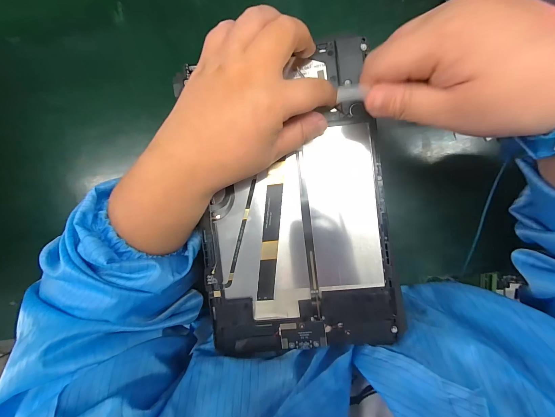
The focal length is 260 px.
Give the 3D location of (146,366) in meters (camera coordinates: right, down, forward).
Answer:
(-0.099, 0.119, 0.197)

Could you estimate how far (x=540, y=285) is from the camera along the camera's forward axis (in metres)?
0.209

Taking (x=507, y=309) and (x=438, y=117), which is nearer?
(x=438, y=117)

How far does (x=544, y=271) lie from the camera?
0.204 m

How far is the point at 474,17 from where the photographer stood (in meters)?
0.117

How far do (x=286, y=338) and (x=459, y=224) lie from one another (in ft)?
0.704

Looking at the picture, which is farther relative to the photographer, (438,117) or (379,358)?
(379,358)

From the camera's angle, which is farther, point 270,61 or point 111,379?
point 111,379

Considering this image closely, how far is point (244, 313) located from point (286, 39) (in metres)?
0.197

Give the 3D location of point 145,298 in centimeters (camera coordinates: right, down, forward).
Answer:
(-9.9, 6.7, 19.6)

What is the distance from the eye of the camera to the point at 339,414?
0.547ft

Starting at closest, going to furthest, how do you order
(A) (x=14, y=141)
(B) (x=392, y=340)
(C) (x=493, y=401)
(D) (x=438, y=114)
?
(D) (x=438, y=114) → (C) (x=493, y=401) → (B) (x=392, y=340) → (A) (x=14, y=141)

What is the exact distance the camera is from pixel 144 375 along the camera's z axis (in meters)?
0.192

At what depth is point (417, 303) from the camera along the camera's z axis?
25.0 centimetres

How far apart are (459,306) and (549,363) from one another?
7.0cm

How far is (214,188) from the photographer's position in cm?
18.5

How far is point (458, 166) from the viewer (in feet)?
0.891

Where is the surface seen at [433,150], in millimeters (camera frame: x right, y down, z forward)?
(164, -60, 275)

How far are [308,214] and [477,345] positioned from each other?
0.153m

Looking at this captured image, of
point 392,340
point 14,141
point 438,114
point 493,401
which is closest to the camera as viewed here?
point 438,114

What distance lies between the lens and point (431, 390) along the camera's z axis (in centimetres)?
16.0

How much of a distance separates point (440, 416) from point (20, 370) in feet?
0.852

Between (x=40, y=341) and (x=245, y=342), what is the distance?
0.458 feet
